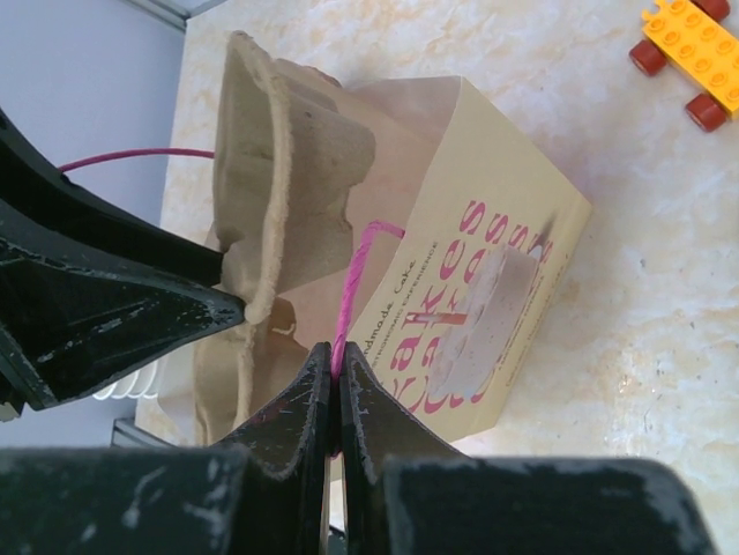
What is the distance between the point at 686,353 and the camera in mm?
368

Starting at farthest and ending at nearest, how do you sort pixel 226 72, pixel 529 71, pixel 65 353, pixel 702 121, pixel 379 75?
pixel 379 75
pixel 529 71
pixel 702 121
pixel 226 72
pixel 65 353

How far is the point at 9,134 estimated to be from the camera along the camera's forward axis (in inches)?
7.31

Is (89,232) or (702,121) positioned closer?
(89,232)

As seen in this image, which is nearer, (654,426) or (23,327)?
(23,327)

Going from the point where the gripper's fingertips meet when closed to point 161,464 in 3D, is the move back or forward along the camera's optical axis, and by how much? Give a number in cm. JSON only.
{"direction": "back", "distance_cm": 11.6}

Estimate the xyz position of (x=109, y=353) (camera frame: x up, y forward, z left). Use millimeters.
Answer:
(-30, 194, 104)

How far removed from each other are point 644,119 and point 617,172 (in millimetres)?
45

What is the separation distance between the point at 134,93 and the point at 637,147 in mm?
797

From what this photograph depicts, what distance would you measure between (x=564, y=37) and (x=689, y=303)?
25.3 centimetres

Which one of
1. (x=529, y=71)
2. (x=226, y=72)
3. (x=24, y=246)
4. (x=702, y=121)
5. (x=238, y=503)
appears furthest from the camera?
(x=529, y=71)

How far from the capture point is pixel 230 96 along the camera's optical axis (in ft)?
0.710

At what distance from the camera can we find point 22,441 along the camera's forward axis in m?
0.743

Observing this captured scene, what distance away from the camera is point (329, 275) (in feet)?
0.703

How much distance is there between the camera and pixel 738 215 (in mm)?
359

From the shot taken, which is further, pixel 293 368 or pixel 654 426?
pixel 654 426

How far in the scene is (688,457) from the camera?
1.181ft

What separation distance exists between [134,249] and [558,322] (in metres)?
0.339

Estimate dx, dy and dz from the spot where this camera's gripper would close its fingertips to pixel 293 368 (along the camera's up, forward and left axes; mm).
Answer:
(-19, 74, 25)

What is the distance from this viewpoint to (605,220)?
41.2cm

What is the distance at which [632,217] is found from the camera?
0.400 metres

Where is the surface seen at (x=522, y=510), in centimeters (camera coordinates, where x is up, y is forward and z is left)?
(-1.5, 3.2, -1.0)

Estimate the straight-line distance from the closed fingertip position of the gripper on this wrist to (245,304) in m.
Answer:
0.076

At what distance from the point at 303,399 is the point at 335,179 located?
9.8 centimetres

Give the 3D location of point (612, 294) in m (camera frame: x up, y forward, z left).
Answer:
(-0.013, 0.402, -0.193)

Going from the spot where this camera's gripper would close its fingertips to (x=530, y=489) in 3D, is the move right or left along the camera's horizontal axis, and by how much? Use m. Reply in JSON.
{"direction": "right", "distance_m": 0.020}

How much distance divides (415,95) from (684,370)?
11.83 inches
